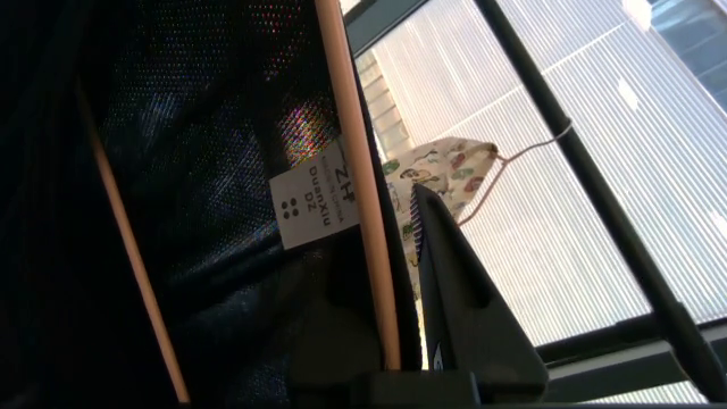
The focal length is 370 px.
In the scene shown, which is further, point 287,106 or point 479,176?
point 479,176

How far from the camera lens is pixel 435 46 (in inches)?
50.97

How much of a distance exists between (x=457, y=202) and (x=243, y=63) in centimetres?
41.9

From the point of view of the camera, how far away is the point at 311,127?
125mm

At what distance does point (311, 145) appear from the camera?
0.410 ft

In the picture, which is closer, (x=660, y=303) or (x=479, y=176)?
(x=660, y=303)

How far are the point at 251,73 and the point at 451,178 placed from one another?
1.482 feet

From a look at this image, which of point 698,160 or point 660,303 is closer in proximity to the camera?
point 660,303

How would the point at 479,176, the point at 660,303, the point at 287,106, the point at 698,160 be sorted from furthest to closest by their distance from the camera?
1. the point at 698,160
2. the point at 479,176
3. the point at 660,303
4. the point at 287,106

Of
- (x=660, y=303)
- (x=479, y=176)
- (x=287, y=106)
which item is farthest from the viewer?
(x=479, y=176)

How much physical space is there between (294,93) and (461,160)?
0.483 m

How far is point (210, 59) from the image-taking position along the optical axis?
0.449ft

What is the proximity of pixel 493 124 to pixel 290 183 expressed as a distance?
3.672 ft

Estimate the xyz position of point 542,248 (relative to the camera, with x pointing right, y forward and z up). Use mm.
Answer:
(493, 996, -121)

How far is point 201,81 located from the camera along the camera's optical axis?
0.140 metres

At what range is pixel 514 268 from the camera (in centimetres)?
101.5

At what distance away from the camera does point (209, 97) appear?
140mm

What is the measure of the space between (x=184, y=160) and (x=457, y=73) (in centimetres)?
122.9

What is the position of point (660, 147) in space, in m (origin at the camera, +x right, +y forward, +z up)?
(0.715, 0.867, 0.135)

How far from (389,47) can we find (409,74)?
0.176m

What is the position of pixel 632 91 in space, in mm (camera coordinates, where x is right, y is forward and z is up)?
(679, 911, 281)

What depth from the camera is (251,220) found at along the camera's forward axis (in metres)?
0.146

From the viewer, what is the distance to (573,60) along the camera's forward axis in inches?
39.76
